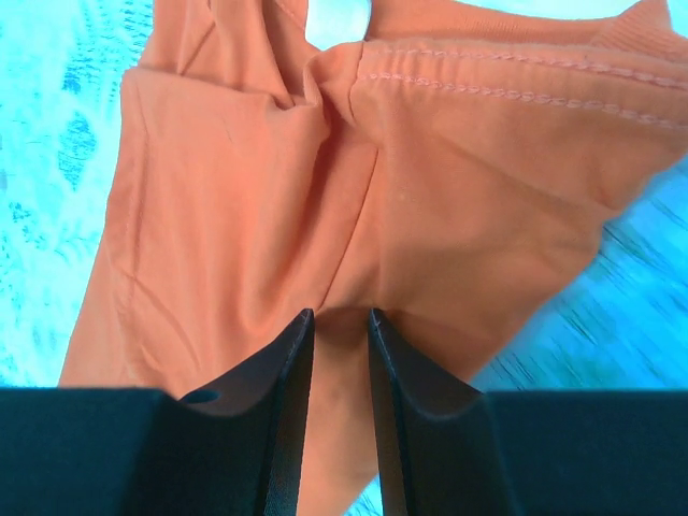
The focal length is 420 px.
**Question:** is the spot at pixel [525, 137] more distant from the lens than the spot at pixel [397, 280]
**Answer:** no

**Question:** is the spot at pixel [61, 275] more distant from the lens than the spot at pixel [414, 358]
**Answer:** yes

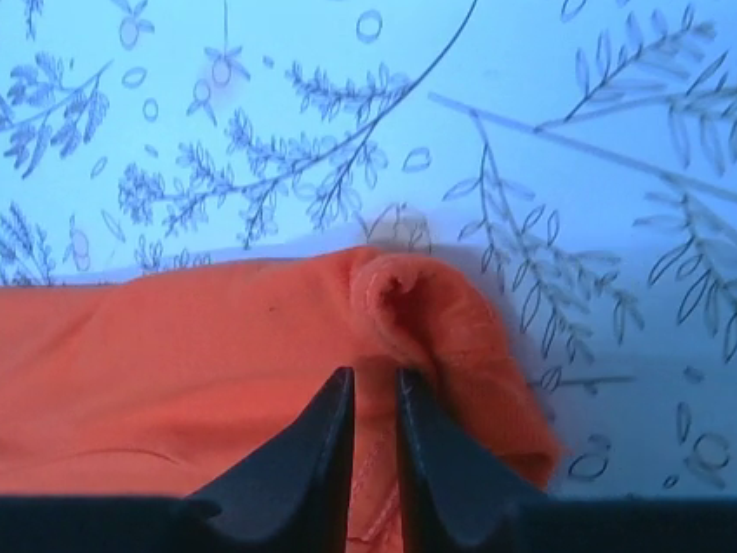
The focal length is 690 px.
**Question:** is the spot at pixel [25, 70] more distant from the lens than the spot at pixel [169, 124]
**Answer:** yes

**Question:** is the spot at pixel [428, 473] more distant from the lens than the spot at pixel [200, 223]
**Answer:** no

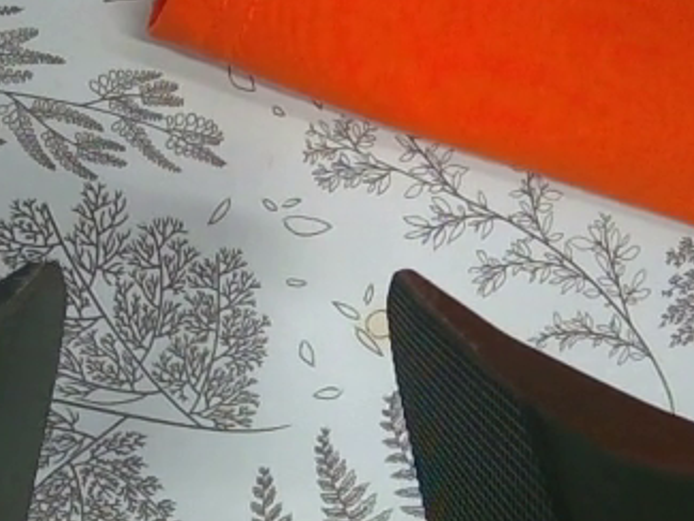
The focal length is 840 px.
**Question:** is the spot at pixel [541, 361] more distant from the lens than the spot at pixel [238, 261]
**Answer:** no

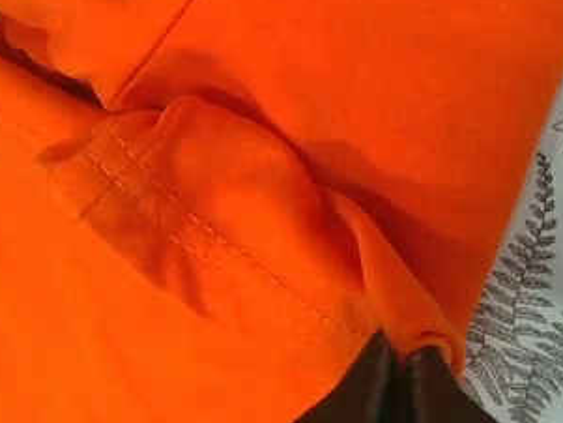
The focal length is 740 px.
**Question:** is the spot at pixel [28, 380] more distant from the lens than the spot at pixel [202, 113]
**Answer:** yes

